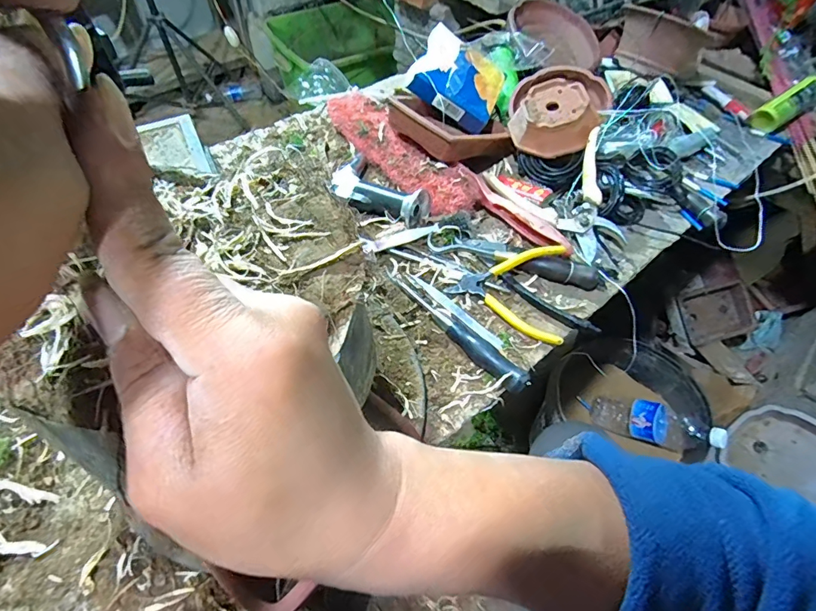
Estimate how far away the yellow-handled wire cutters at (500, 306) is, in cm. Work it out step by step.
Edge pixels: (457, 284), (562, 342)
Real span parallel to the image plane ≈ 12.0 cm
Apparent span = √((562 - 457)² + (342 - 284)²) = 120 px
Focal length ≈ 440 px
Distance from the camera = focal length · real span / apparent span = 440 · 12.0 / 120 = 44.0 cm
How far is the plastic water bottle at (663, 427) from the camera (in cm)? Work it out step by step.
Edge pixels: (580, 402), (726, 444)
Real span parallel to the image plane ≈ 28.0 cm
Apparent span = √((726 - 580)² + (444 - 402)²) = 152 px
Distance from the camera = focal length · real span / apparent span = 440 · 28.0 / 152 = 81.1 cm
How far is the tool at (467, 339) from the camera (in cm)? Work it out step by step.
Edge pixels: (386, 273), (525, 388)
Real span parallel to the image plane ≈ 16.8 cm
Apparent span = √((525 - 386)² + (388 - 273)²) = 180 px
Distance from the camera = focal length · real span / apparent span = 440 · 16.8 / 180 = 41.1 cm
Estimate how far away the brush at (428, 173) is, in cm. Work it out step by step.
Edge pixels: (346, 93), (571, 253)
Real span parallel to the image plane ≈ 33.1 cm
Apparent span = √((571 - 346)² + (253 - 93)²) = 276 px
Distance from the camera = focal length · real span / apparent span = 440 · 33.1 / 276 = 52.8 cm
